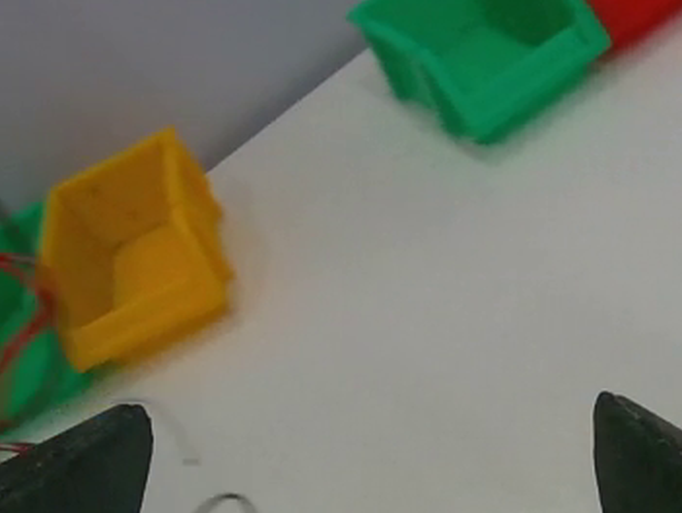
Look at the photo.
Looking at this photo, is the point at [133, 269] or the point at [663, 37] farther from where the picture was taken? the point at [133, 269]
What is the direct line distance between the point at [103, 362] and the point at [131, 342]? about 1.8in
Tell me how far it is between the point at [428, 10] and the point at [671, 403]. about 16.7in
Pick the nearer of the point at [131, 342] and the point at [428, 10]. the point at [131, 342]
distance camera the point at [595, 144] about 20.1in
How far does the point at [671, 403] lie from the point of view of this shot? about 13.9in
